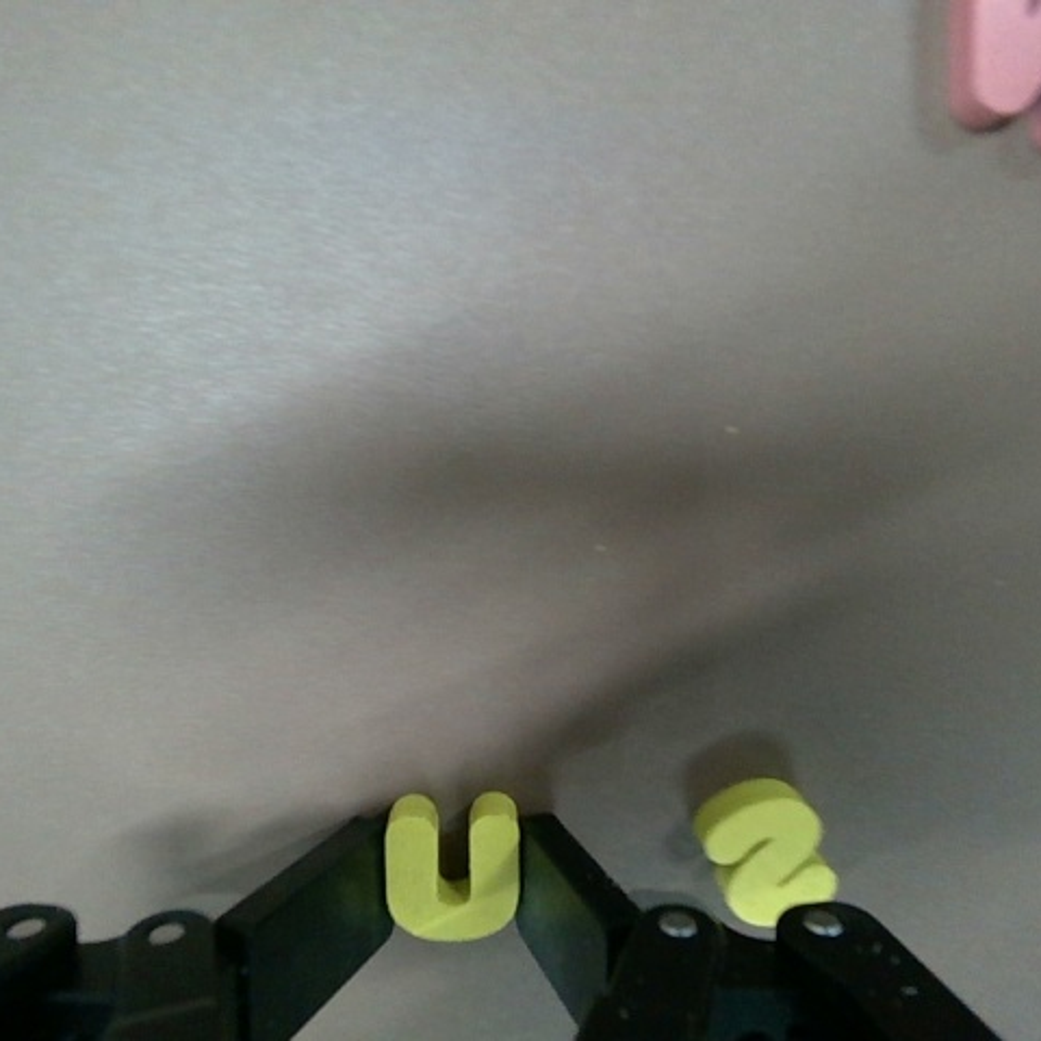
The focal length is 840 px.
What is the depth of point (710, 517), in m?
0.139
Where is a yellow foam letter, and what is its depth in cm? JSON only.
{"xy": [439, 909], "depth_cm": 14.1}
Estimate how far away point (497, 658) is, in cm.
14.2
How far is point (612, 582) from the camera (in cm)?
14.1
